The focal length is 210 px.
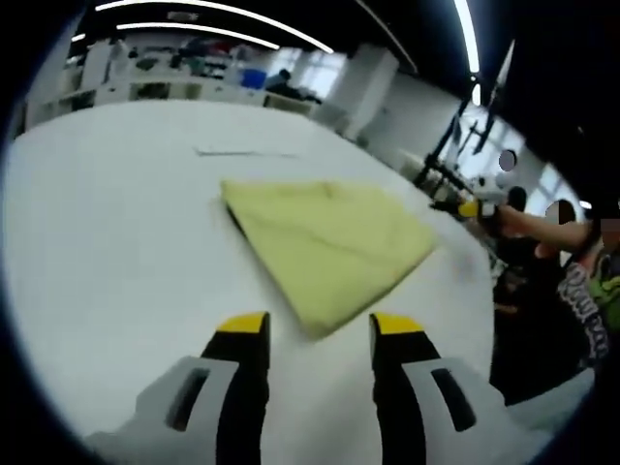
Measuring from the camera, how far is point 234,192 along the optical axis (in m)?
0.237

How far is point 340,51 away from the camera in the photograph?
370.5 cm

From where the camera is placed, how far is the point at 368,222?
0.333 m

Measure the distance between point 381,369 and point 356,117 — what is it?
437.6cm

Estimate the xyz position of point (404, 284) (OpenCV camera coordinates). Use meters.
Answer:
(0.113, 0.075, 0.248)

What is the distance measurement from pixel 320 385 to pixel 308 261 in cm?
12.2

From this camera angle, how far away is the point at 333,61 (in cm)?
390.7

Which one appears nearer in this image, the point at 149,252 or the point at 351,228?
the point at 149,252

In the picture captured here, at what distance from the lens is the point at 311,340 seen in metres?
0.145

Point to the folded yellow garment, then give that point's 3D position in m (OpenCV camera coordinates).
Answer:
[325,242], at (0.007, 0.018, 0.244)

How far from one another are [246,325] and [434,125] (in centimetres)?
486.6

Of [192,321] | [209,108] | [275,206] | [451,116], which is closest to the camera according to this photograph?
[192,321]

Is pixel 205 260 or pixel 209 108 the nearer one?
pixel 205 260

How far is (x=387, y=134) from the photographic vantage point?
166.22 inches

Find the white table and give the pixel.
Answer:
(108, 223)

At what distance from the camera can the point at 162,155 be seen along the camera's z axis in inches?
9.98

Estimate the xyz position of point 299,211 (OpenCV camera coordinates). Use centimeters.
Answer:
(-2.5, -2.1, 27.5)

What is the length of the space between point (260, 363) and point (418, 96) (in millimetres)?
5167

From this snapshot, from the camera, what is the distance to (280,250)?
0.201 metres
